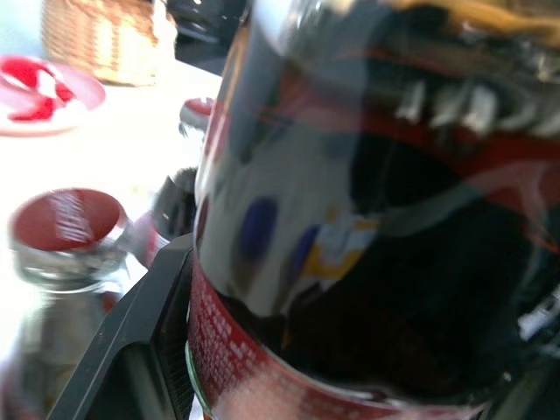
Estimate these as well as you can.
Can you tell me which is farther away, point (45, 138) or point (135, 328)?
It would be point (45, 138).
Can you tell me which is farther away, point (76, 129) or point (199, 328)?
It would be point (76, 129).
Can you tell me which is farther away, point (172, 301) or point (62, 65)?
It would be point (62, 65).
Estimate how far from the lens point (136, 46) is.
Approximately 54.9 cm.
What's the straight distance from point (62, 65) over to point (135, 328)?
Looks like 60.4 cm.
